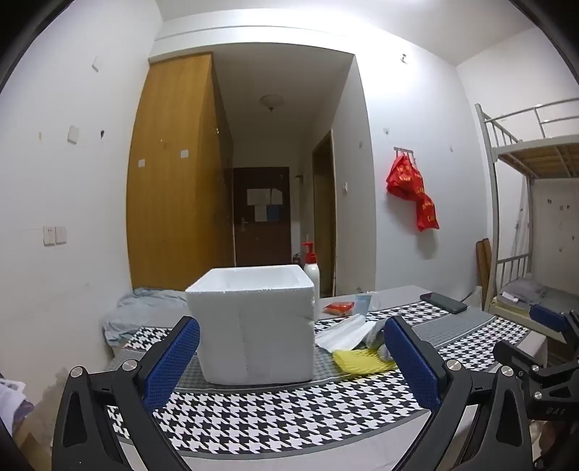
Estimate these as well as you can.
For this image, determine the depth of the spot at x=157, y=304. 1.21 metres
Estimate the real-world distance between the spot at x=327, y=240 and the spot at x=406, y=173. 1.71 metres
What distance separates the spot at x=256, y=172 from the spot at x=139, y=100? 2.74 metres
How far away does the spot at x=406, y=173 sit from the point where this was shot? 1.39 metres
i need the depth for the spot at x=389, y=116 1.42 metres
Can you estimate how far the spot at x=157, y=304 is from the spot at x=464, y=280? 2.64 metres
